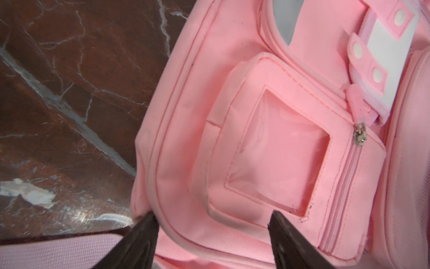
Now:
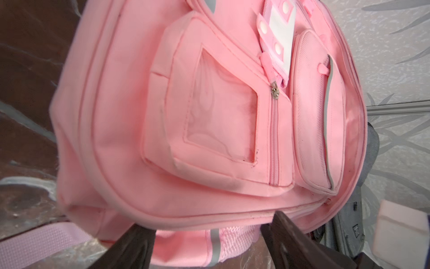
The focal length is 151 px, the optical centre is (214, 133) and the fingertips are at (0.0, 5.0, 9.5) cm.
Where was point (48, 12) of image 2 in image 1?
[146, 58]
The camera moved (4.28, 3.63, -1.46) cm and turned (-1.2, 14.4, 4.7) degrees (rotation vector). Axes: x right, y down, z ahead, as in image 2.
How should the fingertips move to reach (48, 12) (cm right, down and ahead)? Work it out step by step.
Match in image 1: (146, 58)
Lens distortion: small
Corrected for the turn = (146, 58) rotated by (1.2, -14.4, -4.7) degrees = (84, 49)
Disparity in y = 49 - 12 = 37 px
Pixels from centre = 49 - 133 = -84 px
Depth = (focal length * move down - pixels from centre * move ahead) / disparity = (151 * 3.63 - (-84) * (-1.46)) / 37 = (548.13 - 122.64) / 37 = 425.49 / 37 = 11.5 cm
Right of the camera ≈ -12.7 cm
Down from the camera ≈ -8.7 cm
Offset = (right, down, depth) - fingertips = (-12.7, -8.7, 11.5) - (0.0, 5.0, 9.5) = (-12.7, -13.7, 2.0) cm
Between the fingers? no
